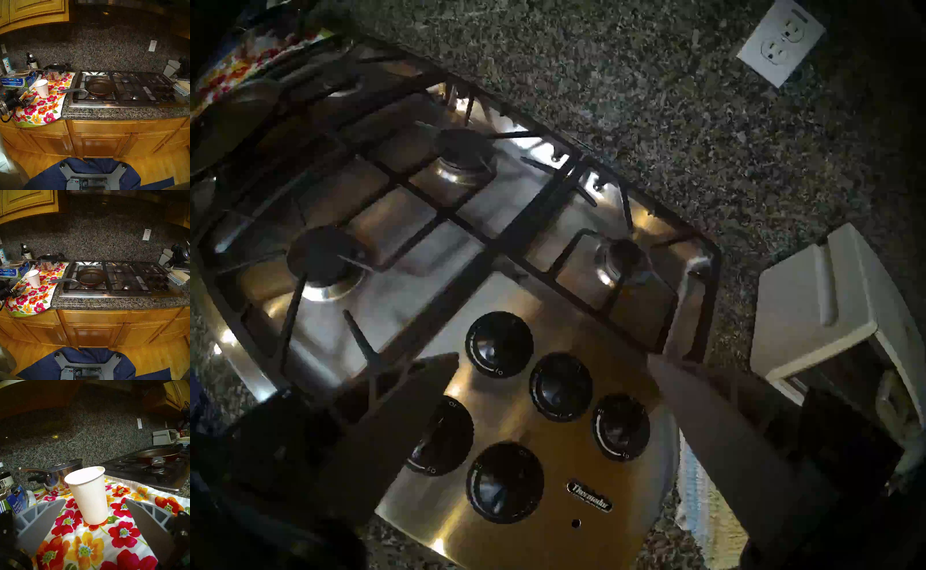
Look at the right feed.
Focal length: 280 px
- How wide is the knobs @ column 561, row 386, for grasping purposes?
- 2.6 inches
